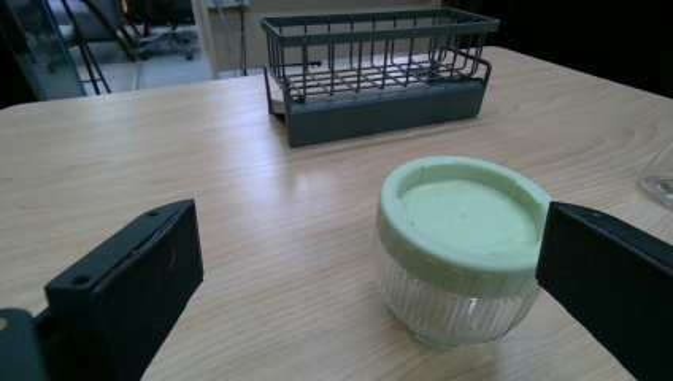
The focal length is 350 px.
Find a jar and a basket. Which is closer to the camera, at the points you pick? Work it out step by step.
Jar: at (461, 218), depth ≈ 16.0 cm
Basket: at (367, 88), depth ≈ 36.1 cm
Comparison: 16.0 < 36.1
Answer: jar
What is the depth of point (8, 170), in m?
0.301
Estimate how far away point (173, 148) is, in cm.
33.6
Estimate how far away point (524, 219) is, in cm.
15.9
